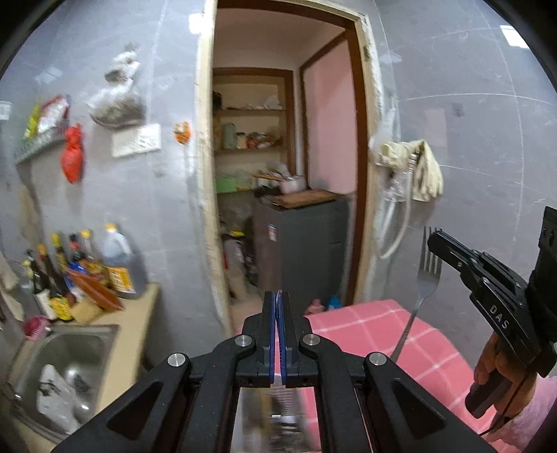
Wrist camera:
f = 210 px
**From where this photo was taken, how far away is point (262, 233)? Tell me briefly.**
The distance from the camera to point (262, 233) is 57.6 in.

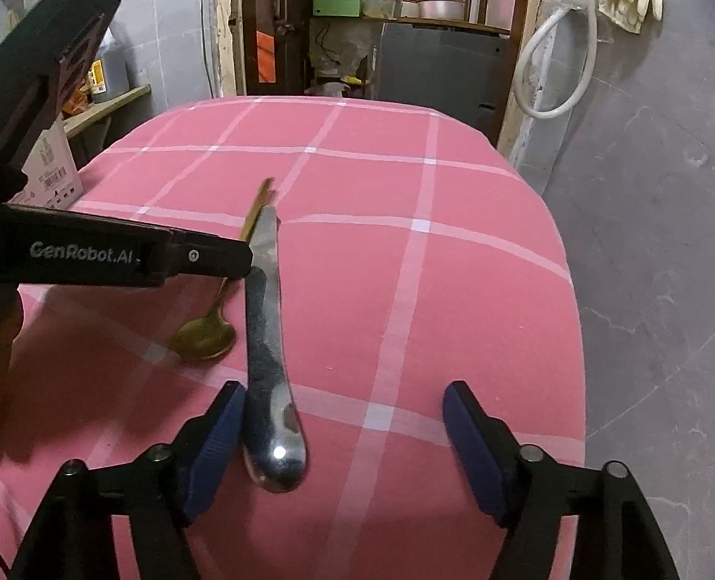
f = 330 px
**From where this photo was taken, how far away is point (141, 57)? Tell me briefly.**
The distance from the camera to point (141, 57) is 21.6 in.

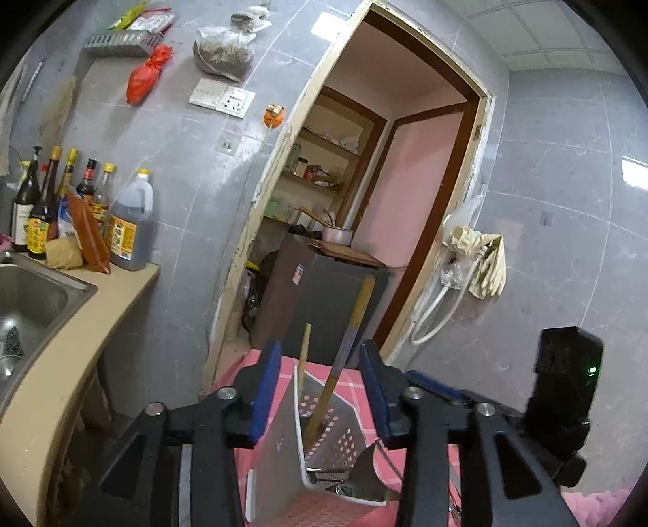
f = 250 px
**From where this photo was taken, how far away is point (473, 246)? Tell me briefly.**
The distance from the camera to point (473, 246) is 31.2 in.

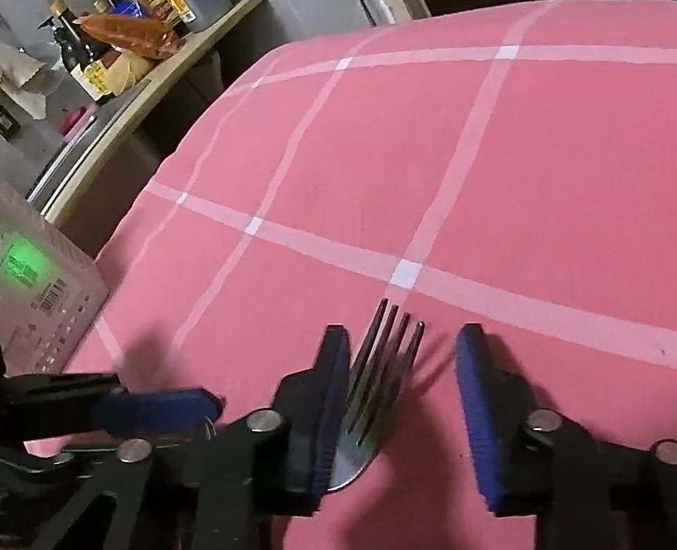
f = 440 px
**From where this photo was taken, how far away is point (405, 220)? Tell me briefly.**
The distance from the camera to point (405, 220) is 6.0 in.

